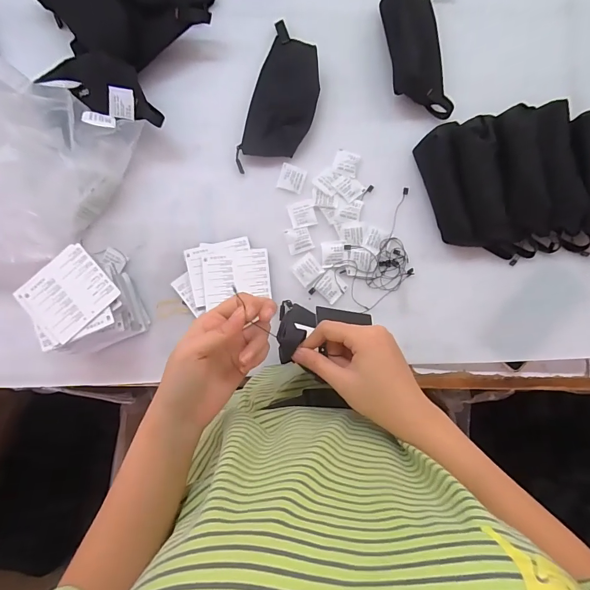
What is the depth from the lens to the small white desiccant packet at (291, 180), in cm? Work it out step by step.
Edge pixels: (295, 165), (287, 191)
True size across the view: about 4.1 cm
Apparent size = sqrt((295 - 287)^2 + (191 - 165)^2) = 27 px
Focal length: about 380 px
Depth = focal length * true size / apparent size = 380 * 4.1 / 27 = 57.7 cm
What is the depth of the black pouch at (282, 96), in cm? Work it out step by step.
Edge pixels: (285, 25), (239, 172)
True size across the view: about 23.7 cm
Apparent size = sqrt((285 - 239)^2 + (172 - 25)^2) = 154 px
Depth = focal length * true size / apparent size = 380 * 23.7 / 154 = 58.5 cm
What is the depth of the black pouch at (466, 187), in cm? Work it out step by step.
Edge pixels: (475, 117), (507, 259)
True size across the view: about 21.3 cm
Apparent size = sqrt((507 - 475)^2 + (259 - 117)^2) = 146 px
Depth = focal length * true size / apparent size = 380 * 21.3 / 146 = 55.4 cm
